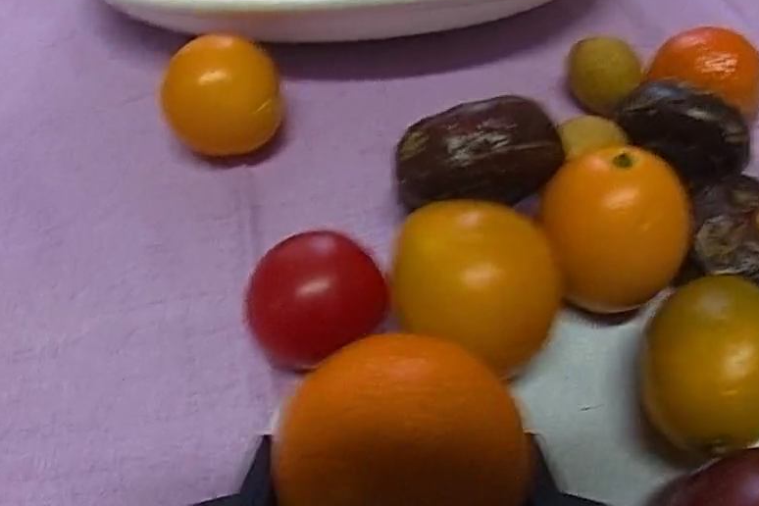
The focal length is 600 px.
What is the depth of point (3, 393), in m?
0.131
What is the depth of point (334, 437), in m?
0.092
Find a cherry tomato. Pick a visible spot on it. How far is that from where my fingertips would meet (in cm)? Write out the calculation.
Where the fingertips would meet: pixel (395, 461), depth ≈ 13.1 cm
Cherry tomato: pixel (315, 293), depth ≈ 12.3 cm
Forward = object depth - fingertip depth = 12.3 - 13.1 = -0.8 cm
Right of the fingertips ≈ -1.6 cm
Down from the fingertips ≈ -3.7 cm
Total distance = √(forward² + right² + down²) = √((-0.8)² + (-1.6)² + (-3.7)²) = 4.1 cm
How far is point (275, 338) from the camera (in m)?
0.126
